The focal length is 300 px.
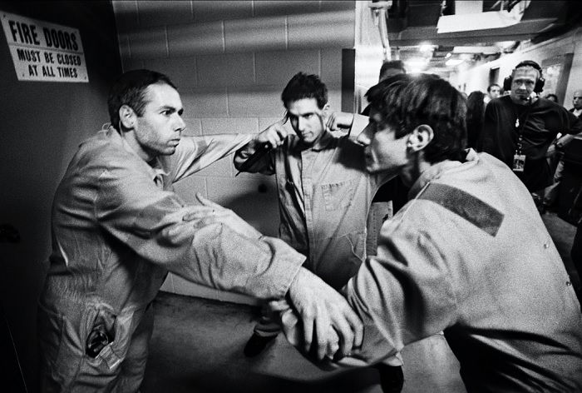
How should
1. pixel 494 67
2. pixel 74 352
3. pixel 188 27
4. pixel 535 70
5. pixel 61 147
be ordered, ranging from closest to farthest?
pixel 74 352 → pixel 61 147 → pixel 188 27 → pixel 535 70 → pixel 494 67

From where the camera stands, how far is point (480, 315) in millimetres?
859

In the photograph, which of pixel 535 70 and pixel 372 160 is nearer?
pixel 372 160

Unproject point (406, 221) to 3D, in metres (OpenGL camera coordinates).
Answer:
(0.33, -0.07, -0.88)

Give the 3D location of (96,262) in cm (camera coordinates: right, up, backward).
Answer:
(-82, -28, -128)

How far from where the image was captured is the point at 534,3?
245 inches

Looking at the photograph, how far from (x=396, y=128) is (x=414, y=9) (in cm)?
617

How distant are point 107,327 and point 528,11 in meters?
8.93

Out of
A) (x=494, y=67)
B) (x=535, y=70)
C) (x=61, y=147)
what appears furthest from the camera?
(x=494, y=67)

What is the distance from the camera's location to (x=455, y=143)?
118 centimetres

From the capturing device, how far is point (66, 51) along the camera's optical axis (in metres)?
2.12

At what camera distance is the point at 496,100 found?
3500mm

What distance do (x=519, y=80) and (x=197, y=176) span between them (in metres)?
3.49

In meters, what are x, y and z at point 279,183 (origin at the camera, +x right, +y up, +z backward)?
(-0.08, 0.09, -2.13)

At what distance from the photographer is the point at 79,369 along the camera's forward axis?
127cm

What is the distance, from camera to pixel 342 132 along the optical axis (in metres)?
2.26

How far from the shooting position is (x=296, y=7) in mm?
2205

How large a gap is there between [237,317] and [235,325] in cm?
9

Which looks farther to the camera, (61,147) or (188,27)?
(188,27)

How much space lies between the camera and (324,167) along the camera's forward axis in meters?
2.02

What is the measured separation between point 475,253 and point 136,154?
143cm

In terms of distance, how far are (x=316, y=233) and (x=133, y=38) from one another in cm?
229
